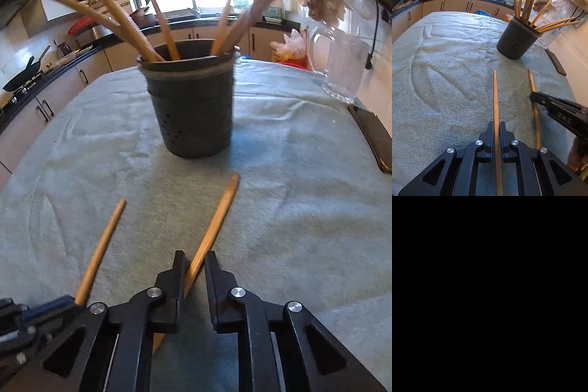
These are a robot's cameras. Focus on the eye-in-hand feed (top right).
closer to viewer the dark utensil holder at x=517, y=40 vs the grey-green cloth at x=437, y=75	The grey-green cloth.
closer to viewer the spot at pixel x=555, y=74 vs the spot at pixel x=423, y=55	The spot at pixel x=423, y=55.
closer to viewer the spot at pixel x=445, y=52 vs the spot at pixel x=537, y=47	The spot at pixel x=445, y=52.
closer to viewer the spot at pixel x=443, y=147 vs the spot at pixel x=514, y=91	The spot at pixel x=443, y=147.
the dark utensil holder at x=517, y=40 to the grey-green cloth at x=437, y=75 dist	170 millimetres.
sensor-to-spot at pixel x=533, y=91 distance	182 millimetres.
